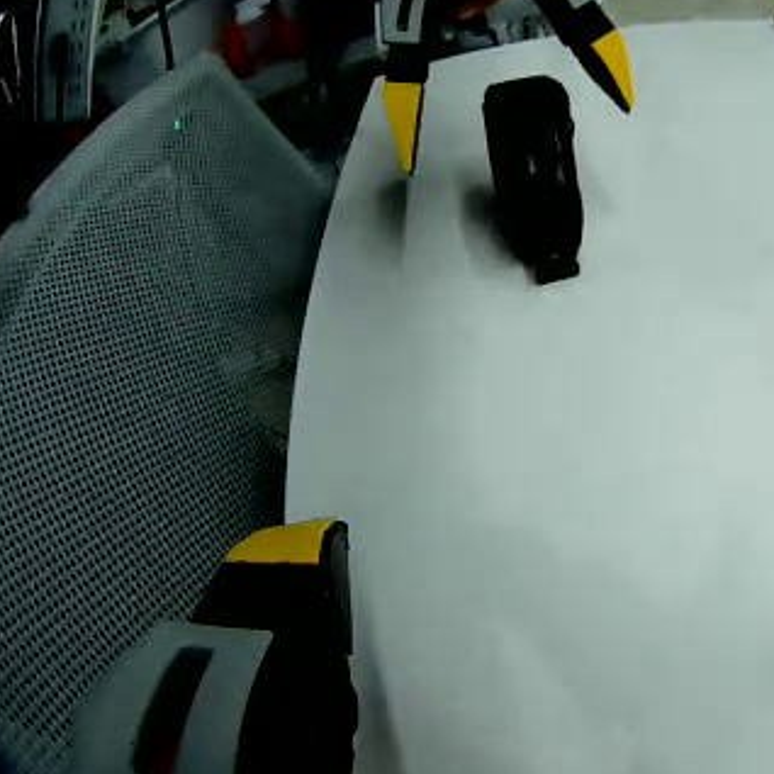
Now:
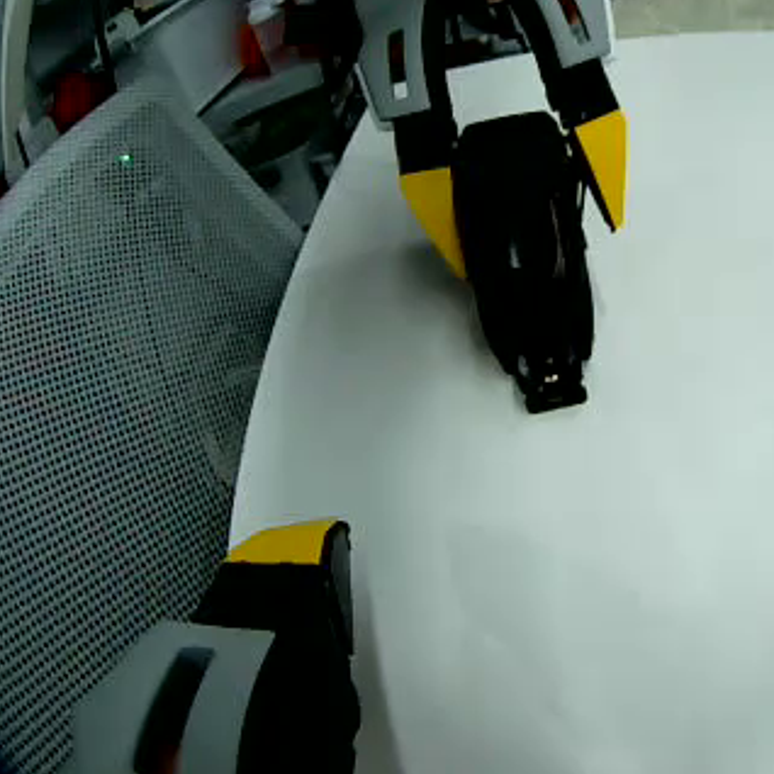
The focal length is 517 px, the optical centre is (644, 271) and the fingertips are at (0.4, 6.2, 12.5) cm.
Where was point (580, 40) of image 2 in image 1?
out of view
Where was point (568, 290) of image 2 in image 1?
[567, 199]
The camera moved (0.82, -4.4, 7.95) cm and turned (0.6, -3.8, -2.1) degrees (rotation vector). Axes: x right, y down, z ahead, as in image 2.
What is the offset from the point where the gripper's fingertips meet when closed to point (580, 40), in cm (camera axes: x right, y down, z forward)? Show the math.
Same point in image 1: out of view, so can't triangulate
Depth by eye: about 18.6 cm
Right of the camera: about -2.5 cm
Down from the camera: about -9.0 cm
From the fingertips = (right, down, depth) - fingertips = (-2.5, -9.0, 18.6) - (0.4, 6.2, 12.5) = (-2.9, -15.2, 6.1) cm
Would closing now pinch that exact spot? no
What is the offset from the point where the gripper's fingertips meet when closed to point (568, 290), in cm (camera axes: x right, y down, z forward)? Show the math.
Same point in image 1: (567, 199)
Lens distortion: small
Corrected for the turn = (567, 199) rotated by (-0.6, 3.8, 2.1) degrees = (604, 203)
Parallax in y = 203 - 290 = -87 px
Pixels from centre = 203 - 271 = -68 px
Depth = (focal length * move down - pixels from centre * move ahead) / parallax = (517 * (-4.4) - (-68) * 7.95) / (-87) = (-2274.8 - (-540.6)) / (-87) = -1734.2 / (-87) = 19.9 cm
Right of the camera = (x - centre x) * depth / focal length = (568 - 644) * 19.9 / 517 = -2.9 cm
Down from the camera = (y - centre y) * depth / focal length = (290 - 271) * 19.9 / 517 = 0.7 cm
From the fingertips = (right, down, depth) - fingertips = (-2.9, 0.7, 19.9) - (0.4, 6.2, 12.5) = (-3.3, -5.5, 7.4) cm
Would closing now pinch that exact spot? no
